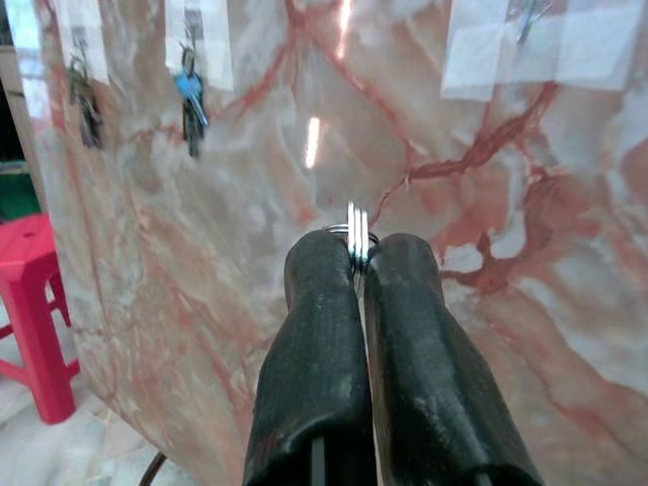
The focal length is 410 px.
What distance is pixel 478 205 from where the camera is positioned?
0.289 m

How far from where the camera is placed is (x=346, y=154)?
33.8 centimetres

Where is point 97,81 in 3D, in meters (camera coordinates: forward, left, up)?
(0.510, 0.289, 0.202)

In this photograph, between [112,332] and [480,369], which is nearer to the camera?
[480,369]

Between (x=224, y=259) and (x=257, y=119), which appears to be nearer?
(x=257, y=119)

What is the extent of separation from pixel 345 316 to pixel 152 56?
0.468m

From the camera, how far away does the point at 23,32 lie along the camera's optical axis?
0.581 metres

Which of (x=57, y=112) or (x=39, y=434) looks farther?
(x=39, y=434)

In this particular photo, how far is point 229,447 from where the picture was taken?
580 mm

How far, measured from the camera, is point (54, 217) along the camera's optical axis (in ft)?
2.306

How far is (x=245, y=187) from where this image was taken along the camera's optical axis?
41.5 centimetres

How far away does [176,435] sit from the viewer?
664mm

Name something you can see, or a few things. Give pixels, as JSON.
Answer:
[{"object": "silver key ring", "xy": [354, 235]}]

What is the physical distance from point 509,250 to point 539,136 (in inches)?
3.09

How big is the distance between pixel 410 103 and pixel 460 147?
0.048m

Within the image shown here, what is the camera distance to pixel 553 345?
28.9cm

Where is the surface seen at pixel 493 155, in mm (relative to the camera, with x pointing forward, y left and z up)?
(274, -111, 59)

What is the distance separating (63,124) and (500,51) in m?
0.598
